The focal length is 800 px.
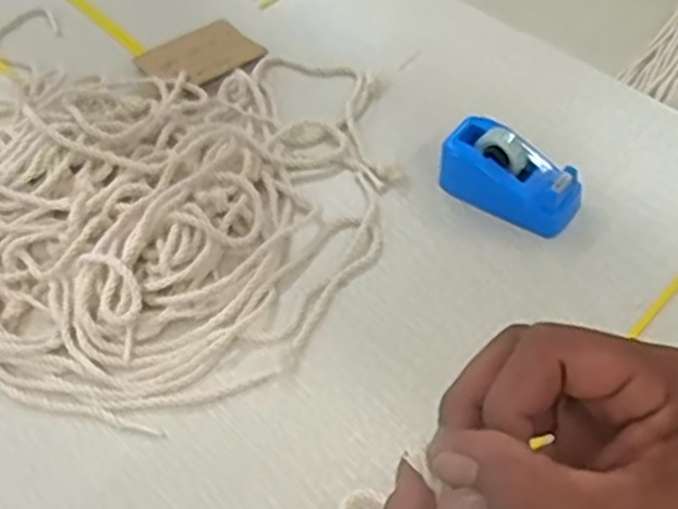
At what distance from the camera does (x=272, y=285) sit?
65.0 centimetres

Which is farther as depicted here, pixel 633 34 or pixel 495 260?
pixel 633 34

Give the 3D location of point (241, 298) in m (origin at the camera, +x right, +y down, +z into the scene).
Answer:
(-0.078, 0.035, 0.643)

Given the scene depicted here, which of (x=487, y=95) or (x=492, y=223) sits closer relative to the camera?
(x=492, y=223)

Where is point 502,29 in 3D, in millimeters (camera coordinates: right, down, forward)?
(167, -229, 810)

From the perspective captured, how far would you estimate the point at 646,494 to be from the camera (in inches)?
9.21

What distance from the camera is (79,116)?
2.413 ft

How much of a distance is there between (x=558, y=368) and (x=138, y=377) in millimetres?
434

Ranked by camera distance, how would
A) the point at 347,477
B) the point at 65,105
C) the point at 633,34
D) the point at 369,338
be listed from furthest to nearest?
1. the point at 633,34
2. the point at 65,105
3. the point at 369,338
4. the point at 347,477

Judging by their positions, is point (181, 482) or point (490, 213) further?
point (490, 213)

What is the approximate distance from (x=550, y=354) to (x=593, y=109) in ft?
1.799

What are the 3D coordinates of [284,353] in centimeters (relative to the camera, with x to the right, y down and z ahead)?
(-4.1, 7.6, 61.4)

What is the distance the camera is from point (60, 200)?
0.705 m

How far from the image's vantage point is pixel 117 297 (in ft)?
2.059

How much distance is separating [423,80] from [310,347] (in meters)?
0.323

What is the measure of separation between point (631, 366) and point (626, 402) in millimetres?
12

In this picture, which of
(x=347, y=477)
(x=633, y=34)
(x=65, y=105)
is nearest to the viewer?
(x=347, y=477)

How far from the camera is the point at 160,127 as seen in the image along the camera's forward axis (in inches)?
29.64

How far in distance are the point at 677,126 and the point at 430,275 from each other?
27.8cm

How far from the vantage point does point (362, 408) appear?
58.2 cm

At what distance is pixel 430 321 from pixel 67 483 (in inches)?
11.37

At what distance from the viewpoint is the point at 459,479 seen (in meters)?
0.248

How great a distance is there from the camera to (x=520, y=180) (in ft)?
2.136
